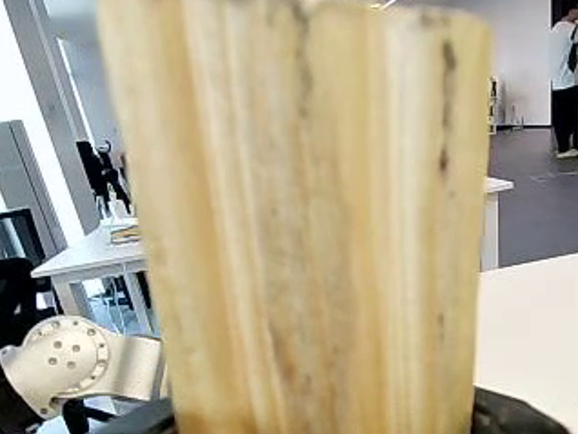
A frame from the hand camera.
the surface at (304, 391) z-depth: 7.1 centimeters
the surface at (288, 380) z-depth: 7.1 centimeters
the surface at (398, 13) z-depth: 6.8 centimeters
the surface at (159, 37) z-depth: 7.0 centimeters
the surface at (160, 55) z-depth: 7.0 centimeters
